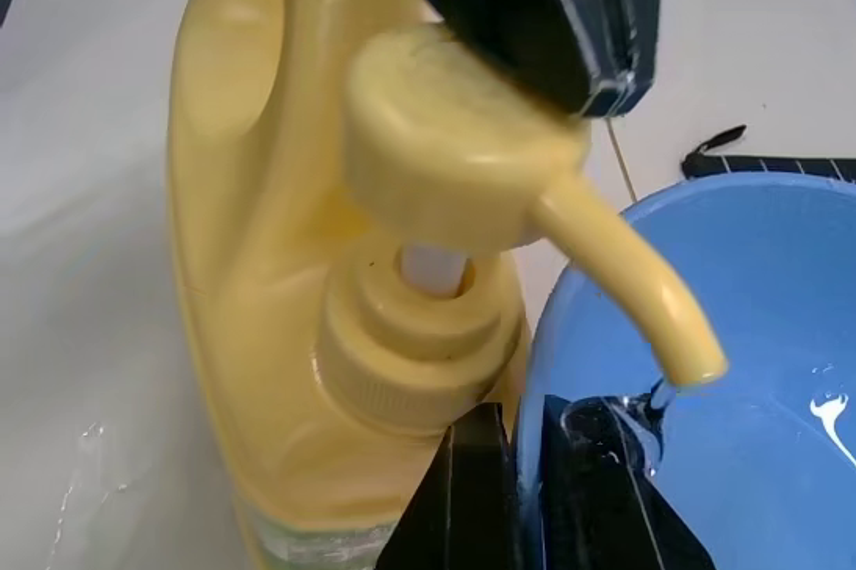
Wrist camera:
The length of the spout is about 2.8 cm.
Given the light-blue bowl and the spout, the farther one from the lens is the light-blue bowl.
